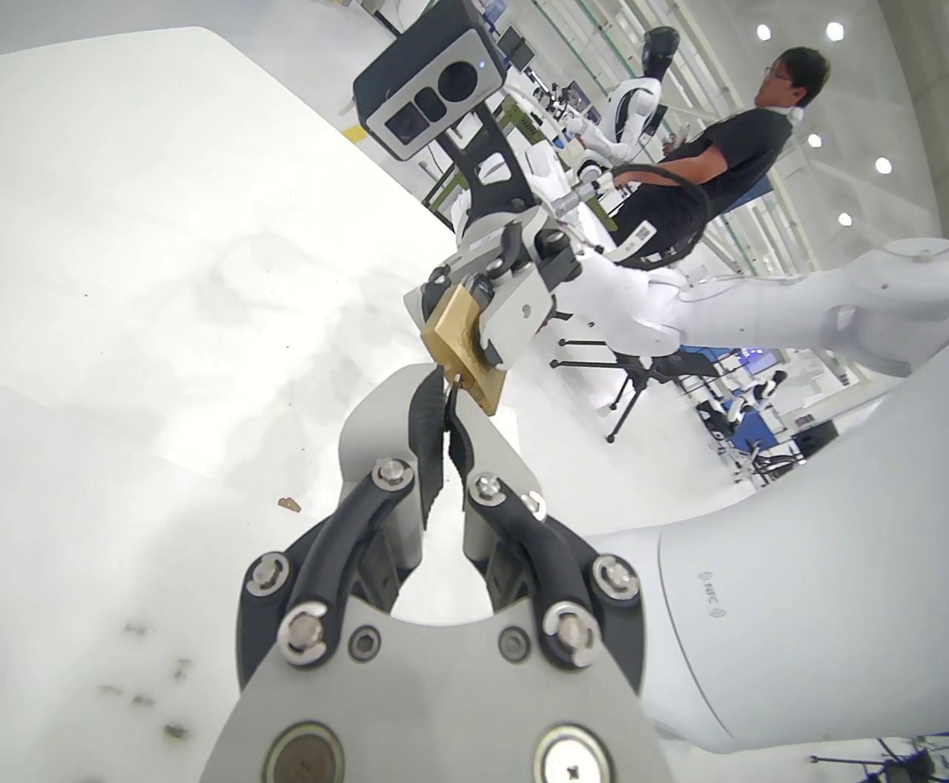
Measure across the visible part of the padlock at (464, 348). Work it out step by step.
Physical span ≈ 4.6 cm
Edges: (440, 303), (496, 408)
Span in the image = √((496 − 440)² + (408 − 303)²) = 119 px
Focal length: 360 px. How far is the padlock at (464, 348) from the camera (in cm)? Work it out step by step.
Distance = focal length × physical span / span in the image = 360 × 4.6 / 119 = 13.9 cm
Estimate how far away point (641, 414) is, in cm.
343.1
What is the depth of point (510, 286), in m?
0.148
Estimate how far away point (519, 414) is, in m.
1.851
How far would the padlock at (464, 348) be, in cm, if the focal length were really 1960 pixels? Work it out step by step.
Distance = focal length × physical span / span in the image = 1960 × 4.6 / 119 = 75.8 cm
